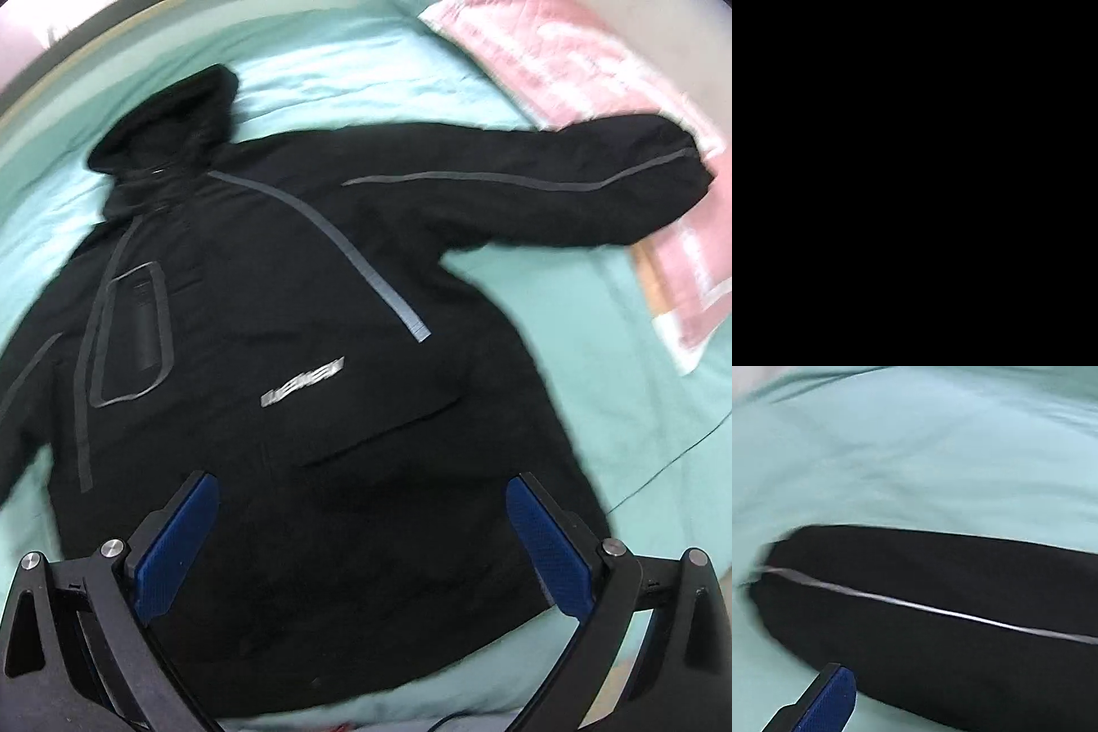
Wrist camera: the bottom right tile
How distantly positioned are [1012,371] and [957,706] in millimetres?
671

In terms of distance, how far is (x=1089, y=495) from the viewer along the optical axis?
16.66 inches

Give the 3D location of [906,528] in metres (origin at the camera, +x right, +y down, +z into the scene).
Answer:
(-0.009, -0.022, 0.387)

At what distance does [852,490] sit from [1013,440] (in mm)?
248

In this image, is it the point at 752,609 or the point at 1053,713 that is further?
the point at 752,609

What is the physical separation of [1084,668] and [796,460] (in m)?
0.43

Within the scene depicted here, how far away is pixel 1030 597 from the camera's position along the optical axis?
0.992ft

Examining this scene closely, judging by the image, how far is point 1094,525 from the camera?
39.0 cm

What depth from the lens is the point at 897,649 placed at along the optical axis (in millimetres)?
280

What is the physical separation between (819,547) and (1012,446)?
310 millimetres

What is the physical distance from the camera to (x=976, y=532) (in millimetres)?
383

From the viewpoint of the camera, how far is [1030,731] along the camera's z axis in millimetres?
235

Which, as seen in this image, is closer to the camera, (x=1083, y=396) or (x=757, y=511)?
(x=757, y=511)

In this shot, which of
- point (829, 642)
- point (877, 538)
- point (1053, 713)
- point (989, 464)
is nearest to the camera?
point (1053, 713)

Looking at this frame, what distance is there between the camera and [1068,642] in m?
0.27

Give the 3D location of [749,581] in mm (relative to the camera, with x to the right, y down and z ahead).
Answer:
(-169, 30, 342)

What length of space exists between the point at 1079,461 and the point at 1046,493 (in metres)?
0.10

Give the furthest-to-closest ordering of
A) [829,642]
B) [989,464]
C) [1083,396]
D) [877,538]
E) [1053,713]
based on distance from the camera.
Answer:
1. [1083,396]
2. [989,464]
3. [877,538]
4. [829,642]
5. [1053,713]

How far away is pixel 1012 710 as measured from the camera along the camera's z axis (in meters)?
0.24

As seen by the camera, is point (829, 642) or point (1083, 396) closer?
point (829, 642)

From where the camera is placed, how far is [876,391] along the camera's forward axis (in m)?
0.61

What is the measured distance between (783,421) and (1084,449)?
1.578 feet

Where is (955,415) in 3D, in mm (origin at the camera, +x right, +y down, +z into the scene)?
(56, -211, 555)
